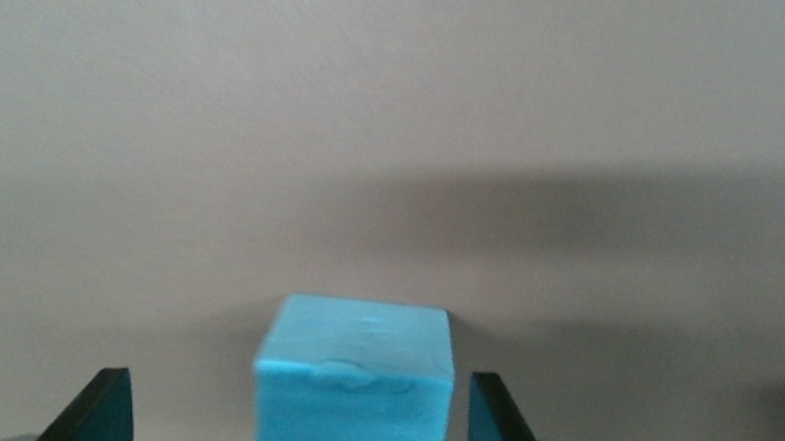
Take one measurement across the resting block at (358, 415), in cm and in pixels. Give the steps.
True size ≈ 5.8 cm
Opposite edges: (258, 411), (447, 420)
Size in the image = √((447 - 258)² + (420 - 411)²) = 189 px
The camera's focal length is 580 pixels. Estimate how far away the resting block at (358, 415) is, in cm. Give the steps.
Distance from the camera = focal length × true size / size in the image = 580 × 5.8 / 189 = 17.8 cm
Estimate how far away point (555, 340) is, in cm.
22.2
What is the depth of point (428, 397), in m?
0.170
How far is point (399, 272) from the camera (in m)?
0.228
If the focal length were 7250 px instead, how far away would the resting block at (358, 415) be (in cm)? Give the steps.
Distance from the camera = focal length × true size / size in the image = 7250 × 5.8 / 189 = 222.5 cm
